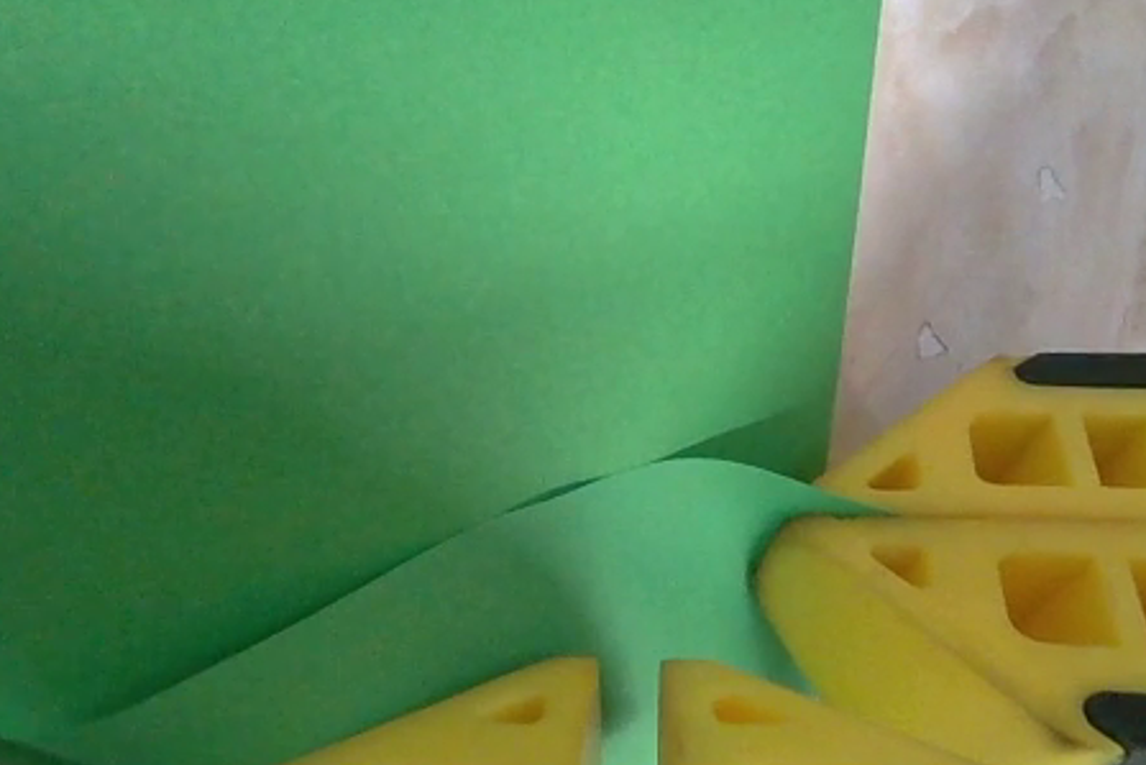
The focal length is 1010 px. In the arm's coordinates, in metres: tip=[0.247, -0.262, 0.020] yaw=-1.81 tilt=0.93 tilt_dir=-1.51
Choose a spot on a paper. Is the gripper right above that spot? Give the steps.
Paper: pixel (382, 157)
Going straight down, the gripper lands at: (564, 679)
Error right in the picture ~ -0.020 m
Error up in the picture ~ 0.051 m
Picture right, in the arm's axes = (cos(yaw), sin(yaw)) = (cos(-1.81), sin(-1.81)) = (-0.237, -0.972)
Picture up, in the arm's axes = (-sin(yaw), cos(yaw)) = (0.972, -0.237)
Move = error right * picture right + error up * picture up = -0.020 * (-0.237, -0.972) + 0.051 * (0.972, -0.237) = (0.054, 0.007) m
New position = tip + move = (0.247, -0.262) + (0.054, 0.007) = (0.301, -0.255) m
Distance to move = sqrt(0.054**2 + 0.007**2) = 0.054 m
Lined up (within 0.02 m)? 0.054 >= 0.02, so no
